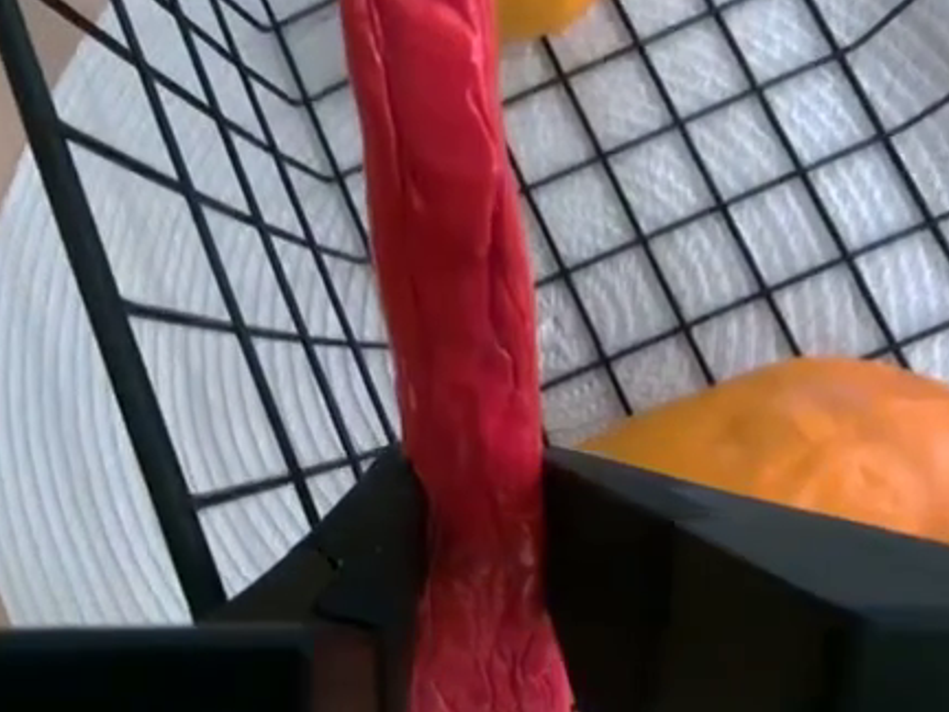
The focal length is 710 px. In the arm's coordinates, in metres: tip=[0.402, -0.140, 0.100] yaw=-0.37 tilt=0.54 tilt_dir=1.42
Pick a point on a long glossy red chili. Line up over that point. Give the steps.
Long glossy red chili: pixel (449, 376)
Going straight down, the gripper lands at: (476, 477)
Offset right in the image ≈ -0.002 m
Offset up in the image ≈ 0.012 m
Image right, in the arm's axes = (cos(yaw), sin(yaw)) = (cos(-0.37), sin(-0.37)) = (0.932, -0.362)
Image up, in the arm's axes = (-sin(yaw), cos(yaw)) = (0.362, 0.932)
Move = offset right × image right + offset up × image up = -0.002 × (0.932, -0.362) + 0.012 × (0.362, 0.932) = (0.002, 0.012) m
Target = tip + move = (0.402, -0.140) + (0.002, 0.012) = (0.404, -0.128) m
Distance to move = √(0.002² + 0.012²) = 0.012 m
Lined up before moving (within 0.02 m)? 0.012 < 0.02, so yes
